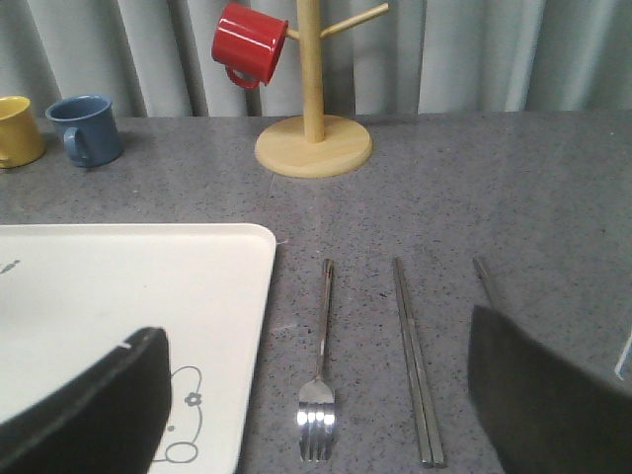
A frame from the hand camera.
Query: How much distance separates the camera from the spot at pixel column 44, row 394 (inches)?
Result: 13.5in
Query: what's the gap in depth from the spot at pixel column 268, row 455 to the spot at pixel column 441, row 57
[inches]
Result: 13.3in
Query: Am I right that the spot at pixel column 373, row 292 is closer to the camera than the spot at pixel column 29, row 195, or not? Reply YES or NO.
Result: YES
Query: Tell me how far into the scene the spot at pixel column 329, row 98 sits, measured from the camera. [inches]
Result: 28.1in
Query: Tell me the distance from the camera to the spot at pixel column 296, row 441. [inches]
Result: 12.3in
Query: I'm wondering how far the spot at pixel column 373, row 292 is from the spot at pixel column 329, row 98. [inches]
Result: 15.3in
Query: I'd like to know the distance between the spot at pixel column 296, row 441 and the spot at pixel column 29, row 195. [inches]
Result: 17.0in
